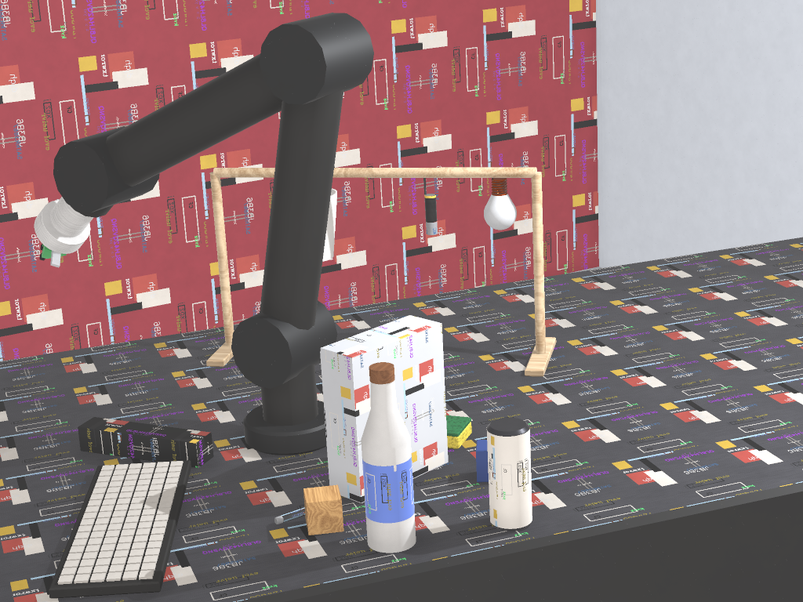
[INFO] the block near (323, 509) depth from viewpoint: 1.9 m
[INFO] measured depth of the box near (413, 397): 2.0 m
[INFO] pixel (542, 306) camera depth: 2.4 m
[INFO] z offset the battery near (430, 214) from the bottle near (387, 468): 0.6 m
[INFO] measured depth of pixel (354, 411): 1.9 m
